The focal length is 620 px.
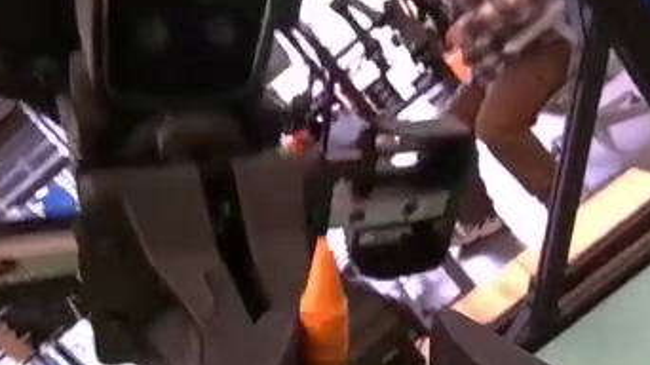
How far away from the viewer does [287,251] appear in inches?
6.61

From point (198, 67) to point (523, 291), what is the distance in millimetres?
551

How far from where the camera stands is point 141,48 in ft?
0.624

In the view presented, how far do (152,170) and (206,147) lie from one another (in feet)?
0.066

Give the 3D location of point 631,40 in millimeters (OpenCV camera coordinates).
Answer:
(258, -118, 534)

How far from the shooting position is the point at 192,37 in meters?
0.191

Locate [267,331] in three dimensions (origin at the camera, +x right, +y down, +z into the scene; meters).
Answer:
(-0.009, 0.023, 0.094)

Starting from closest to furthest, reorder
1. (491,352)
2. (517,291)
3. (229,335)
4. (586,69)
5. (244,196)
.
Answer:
1. (491,352)
2. (229,335)
3. (244,196)
4. (586,69)
5. (517,291)

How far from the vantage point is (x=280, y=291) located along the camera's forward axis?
0.521 feet

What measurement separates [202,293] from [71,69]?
0.113 m

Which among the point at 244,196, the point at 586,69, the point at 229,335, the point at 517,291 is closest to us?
the point at 229,335

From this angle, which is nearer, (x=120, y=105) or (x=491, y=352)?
(x=491, y=352)

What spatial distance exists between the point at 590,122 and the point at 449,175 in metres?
0.363

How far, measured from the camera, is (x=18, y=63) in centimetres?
23.3

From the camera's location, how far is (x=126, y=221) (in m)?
0.173

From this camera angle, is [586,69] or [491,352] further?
[586,69]

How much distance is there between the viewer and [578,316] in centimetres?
60.0

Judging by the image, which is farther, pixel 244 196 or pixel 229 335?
pixel 244 196

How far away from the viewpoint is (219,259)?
0.562 ft

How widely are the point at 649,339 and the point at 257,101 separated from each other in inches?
18.16

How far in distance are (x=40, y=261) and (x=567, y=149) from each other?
1.583 feet

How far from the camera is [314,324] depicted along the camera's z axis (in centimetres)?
10.3

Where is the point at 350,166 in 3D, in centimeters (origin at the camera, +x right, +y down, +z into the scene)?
(0.9, -0.5, 21.5)
